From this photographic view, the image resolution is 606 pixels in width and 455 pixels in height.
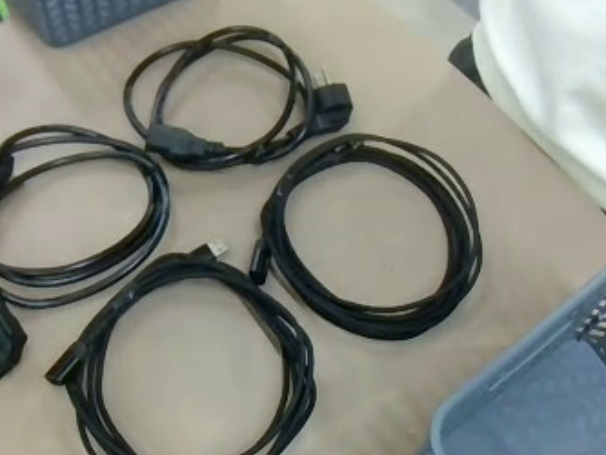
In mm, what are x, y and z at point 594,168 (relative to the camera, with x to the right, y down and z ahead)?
(255, -57, 542)

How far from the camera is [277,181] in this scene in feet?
1.726

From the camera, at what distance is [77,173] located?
1.677 feet

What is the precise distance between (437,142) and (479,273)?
131 mm

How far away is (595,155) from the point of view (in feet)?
1.766

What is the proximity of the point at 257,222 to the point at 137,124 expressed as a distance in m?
0.137

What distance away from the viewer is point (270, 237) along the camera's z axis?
483mm

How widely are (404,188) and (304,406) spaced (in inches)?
8.41

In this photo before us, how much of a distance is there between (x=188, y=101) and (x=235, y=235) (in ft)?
0.476

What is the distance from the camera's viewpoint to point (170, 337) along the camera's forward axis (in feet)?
1.456

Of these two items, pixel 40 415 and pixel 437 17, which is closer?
pixel 40 415

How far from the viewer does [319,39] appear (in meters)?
0.626

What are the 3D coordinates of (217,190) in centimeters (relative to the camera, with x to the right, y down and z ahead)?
(-6.7, -3.0, 51.6)

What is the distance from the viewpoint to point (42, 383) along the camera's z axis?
0.414 meters

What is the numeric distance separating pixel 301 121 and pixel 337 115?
0.038 m

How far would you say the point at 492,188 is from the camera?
54.9 centimetres

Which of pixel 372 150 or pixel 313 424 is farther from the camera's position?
pixel 372 150

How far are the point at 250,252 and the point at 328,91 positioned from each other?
154 millimetres

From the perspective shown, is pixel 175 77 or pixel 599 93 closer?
pixel 599 93

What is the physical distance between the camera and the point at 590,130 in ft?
1.761

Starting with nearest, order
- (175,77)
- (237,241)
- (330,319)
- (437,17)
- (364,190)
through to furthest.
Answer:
(330,319) < (237,241) < (364,190) < (175,77) < (437,17)

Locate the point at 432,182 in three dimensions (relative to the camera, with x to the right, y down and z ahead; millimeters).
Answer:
(105, -37, 531)

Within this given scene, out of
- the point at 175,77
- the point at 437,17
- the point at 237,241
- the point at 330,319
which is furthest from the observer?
the point at 437,17
